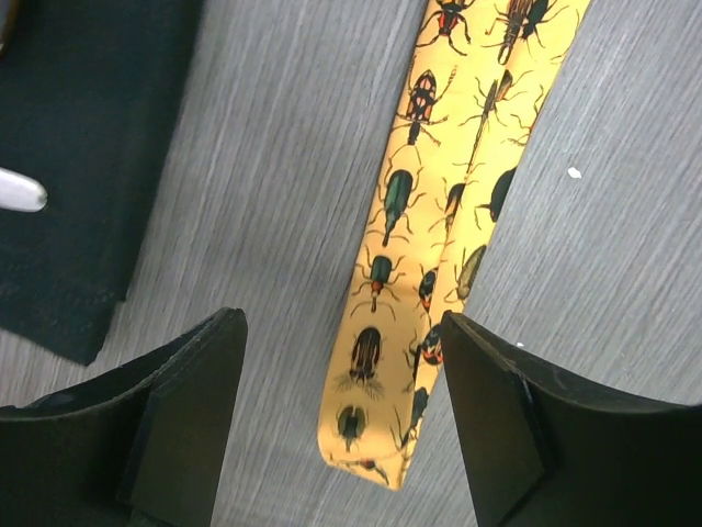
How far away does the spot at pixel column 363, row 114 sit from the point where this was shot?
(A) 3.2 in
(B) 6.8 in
(B)

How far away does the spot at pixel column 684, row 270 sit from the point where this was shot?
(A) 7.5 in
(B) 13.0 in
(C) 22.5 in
(A)

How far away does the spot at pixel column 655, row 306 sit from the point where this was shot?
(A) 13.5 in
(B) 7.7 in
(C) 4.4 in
(B)

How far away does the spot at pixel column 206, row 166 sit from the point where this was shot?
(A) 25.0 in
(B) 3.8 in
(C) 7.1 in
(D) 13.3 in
(C)

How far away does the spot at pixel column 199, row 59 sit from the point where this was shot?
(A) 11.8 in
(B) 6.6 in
(B)

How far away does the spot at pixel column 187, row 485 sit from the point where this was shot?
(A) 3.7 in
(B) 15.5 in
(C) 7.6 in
(A)

